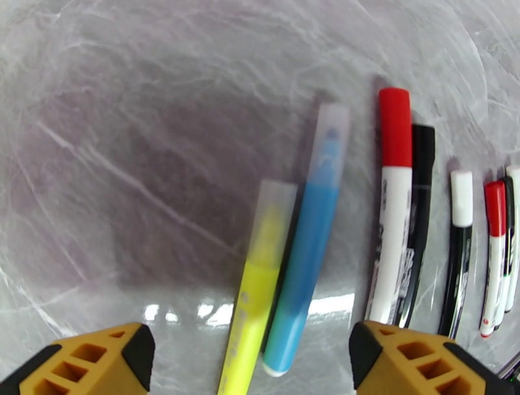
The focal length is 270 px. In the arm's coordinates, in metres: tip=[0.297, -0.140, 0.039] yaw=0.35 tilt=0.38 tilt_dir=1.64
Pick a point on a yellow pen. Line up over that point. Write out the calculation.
Yellow pen: pixel (259, 292)
Where the gripper would land: (252, 308)
Offset right in the picture ≈ 0.002 m
Offset up in the picture ≈ 0.008 m
Picture right, in the arm's axes = (cos(yaw), sin(yaw)) = (cos(0.35), sin(0.35)) = (0.939, 0.343)
Picture up, in the arm's axes = (-sin(yaw), cos(yaw)) = (-0.343, 0.939)
Move = offset right * picture right + offset up * picture up = 0.002 * (0.939, 0.343) + 0.008 * (-0.343, 0.939) = (-0.001, 0.008) m
Goal = tip + move = (0.297, -0.140) + (-0.001, 0.008) = (0.296, -0.132) m
Length of the move = sqrt((-0.001)^2 + 0.008^2) = 0.008 m
Lined up before the move (within 0.02 m)? 0.008 < 0.02, so yes
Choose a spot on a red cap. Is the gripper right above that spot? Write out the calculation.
Red cap: pixel (394, 127)
Where the gripper would land: (252, 308)
Offset right in the picture ≈ 0.065 m
Offset up in the picture ≈ 0.081 m
Picture right, in the arm's axes = (cos(yaw), sin(yaw)) = (cos(0.35), sin(0.35)) = (0.939, 0.343)
Picture up, in the arm's axes = (-sin(yaw), cos(yaw)) = (-0.343, 0.939)
Move = offset right * picture right + offset up * picture up = 0.065 * (0.939, 0.343) + 0.081 * (-0.343, 0.939) = (0.033, 0.098) m
Goal = tip + move = (0.297, -0.140) + (0.033, 0.098) = (0.330, -0.042) m
Length of the move = sqrt(0.033^2 + 0.098^2) = 0.103 m
Lined up (within 0.02 m)? 0.103 >= 0.02, so no
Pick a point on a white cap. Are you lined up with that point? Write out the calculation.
White cap: pixel (461, 198)
Where the gripper would land: (252, 308)
Offset right in the picture ≈ 0.121 m
Offset up in the picture ≈ 0.048 m
Picture right, in the arm's axes = (cos(yaw), sin(yaw)) = (cos(0.35), sin(0.35)) = (0.939, 0.343)
Picture up, in the arm's axes = (-sin(yaw), cos(yaw)) = (-0.343, 0.939)
Move = offset right * picture right + offset up * picture up = 0.121 * (0.939, 0.343) + 0.048 * (-0.343, 0.939) = (0.097, 0.087) m
Goal = tip + move = (0.297, -0.140) + (0.097, 0.087) = (0.394, -0.053) m
Length of the move = sqrt(0.097^2 + 0.087^2) = 0.130 m
Lined up (within 0.02 m)? 0.130 >= 0.02, so no
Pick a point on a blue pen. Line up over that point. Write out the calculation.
Blue pen: pixel (311, 234)
Where the gripper would land: (252, 308)
Offset right in the picture ≈ 0.024 m
Offset up in the picture ≈ 0.033 m
Picture right, in the arm's axes = (cos(yaw), sin(yaw)) = (cos(0.35), sin(0.35)) = (0.939, 0.343)
Picture up, in the arm's axes = (-sin(yaw), cos(yaw)) = (-0.343, 0.939)
Move = offset right * picture right + offset up * picture up = 0.024 * (0.939, 0.343) + 0.033 * (-0.343, 0.939) = (0.011, 0.039) m
Goal = tip + move = (0.297, -0.140) + (0.011, 0.039) = (0.308, -0.101) m
Length of the move = sqrt(0.011^2 + 0.039^2) = 0.041 m
Lined up before the move (within 0.02 m)? 0.041 >= 0.02, so no
